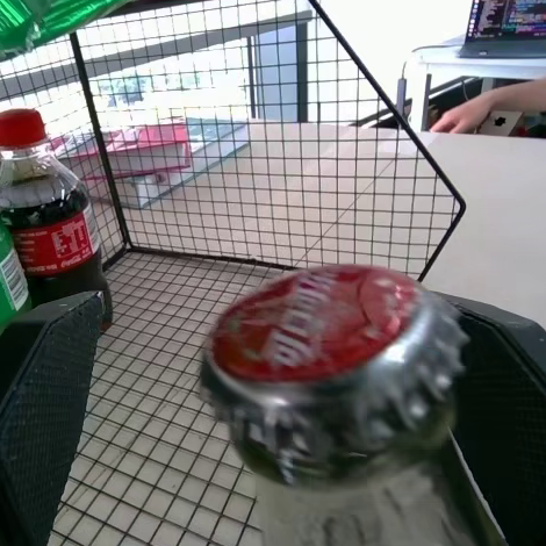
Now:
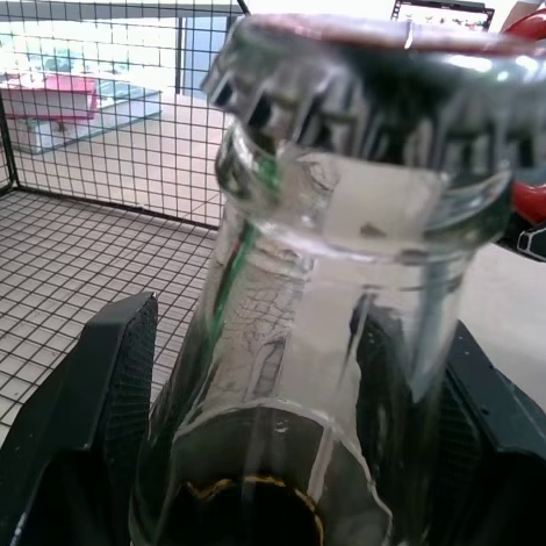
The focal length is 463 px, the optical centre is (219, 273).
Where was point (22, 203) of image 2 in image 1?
[138, 266]
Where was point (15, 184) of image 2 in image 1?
[128, 245]
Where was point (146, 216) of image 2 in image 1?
[261, 268]
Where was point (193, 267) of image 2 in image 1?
hidden
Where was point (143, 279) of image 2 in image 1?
hidden
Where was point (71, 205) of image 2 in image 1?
[185, 262]
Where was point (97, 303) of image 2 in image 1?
hidden
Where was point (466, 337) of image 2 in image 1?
on the gripper
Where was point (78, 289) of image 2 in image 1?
hidden
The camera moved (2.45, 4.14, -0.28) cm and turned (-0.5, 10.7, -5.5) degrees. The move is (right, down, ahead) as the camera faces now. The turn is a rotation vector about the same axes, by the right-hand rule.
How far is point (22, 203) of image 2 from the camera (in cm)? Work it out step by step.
Match in image 1: (138, 266)
Lens distortion: small
With the camera's turn undone = (138, 266) rotated by (0.5, -10.7, 5.5) degrees = (46, 249)
Shift in y = 249 - 203 = 46 px
Pixels from centre = 249 - 273 = -24 px
Depth = (focal length × move down - pixels from centre × move ahead) / shift = (463 × 4.14 - (-24) × (-0.28)) / 46 = (1916.82 - 6.72) / 46 = 1910.1 / 46 = 41.5 cm
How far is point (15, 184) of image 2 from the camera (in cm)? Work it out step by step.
Match in image 1: (128, 245)
Lens distortion: small
With the camera's turn undone = (128, 245) rotated by (0.5, -10.7, 5.5) degrees = (37, 226)
Shift in y = 226 - 184 = 42 px
Pixels from centre = 226 - 273 = -47 px
Depth = (focal length × move down - pixels from centre × move ahead) / shift = (463 × 4.14 - (-47) × (-0.28)) / 42 = (1916.82 - 13.16) / 42 = 1903.66 / 42 = 45.3 cm
